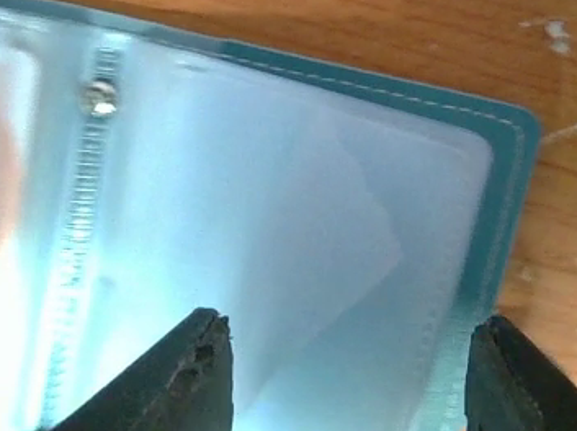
[request] Check the distance from my fingertips to the card holder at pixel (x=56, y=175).
[reply] approximately 2.4 inches
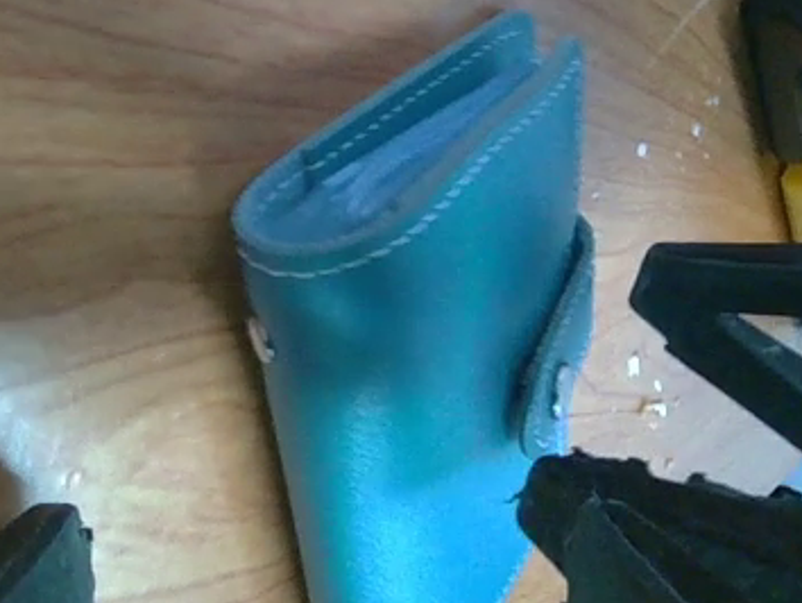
[request] Check the distance from my fingertips to the wallet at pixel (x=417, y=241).
[reply] approximately 1.4 inches
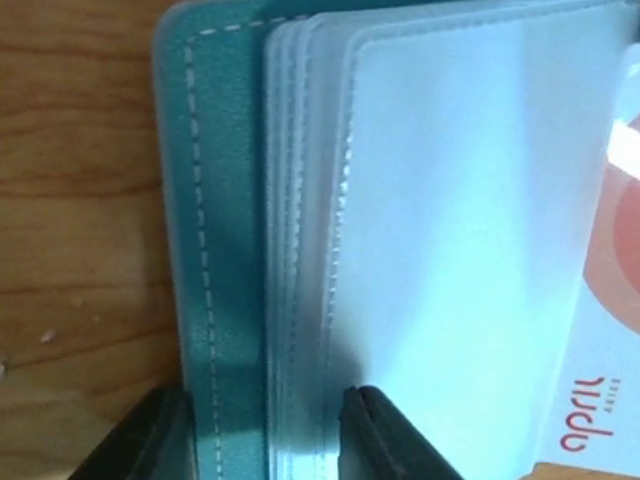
[request] Check the distance from my fingertips to the teal-blue soft book-fold card holder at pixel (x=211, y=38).
[reply] approximately 2.3 inches
